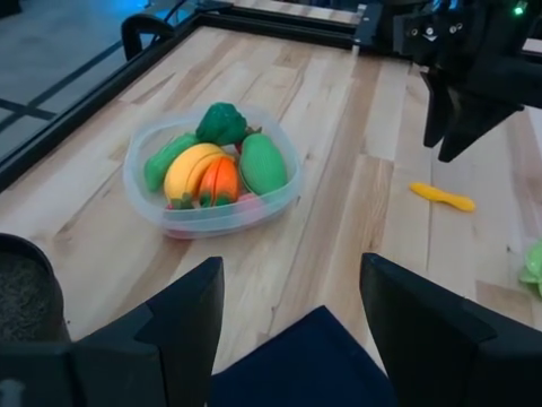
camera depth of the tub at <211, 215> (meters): 0.322
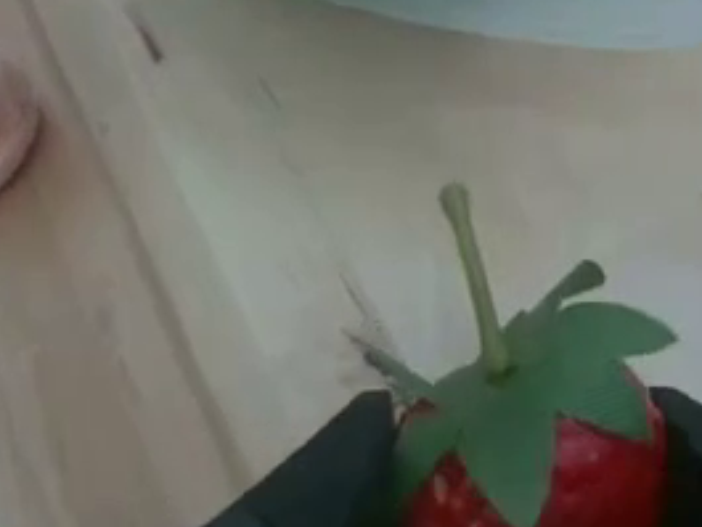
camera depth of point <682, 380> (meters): 0.112
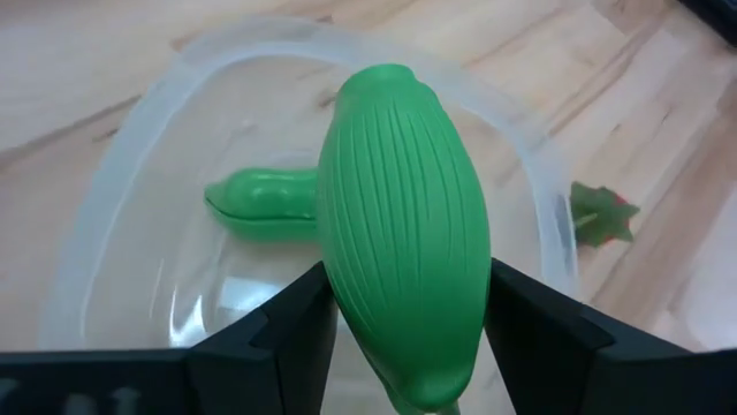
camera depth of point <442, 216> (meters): 0.076
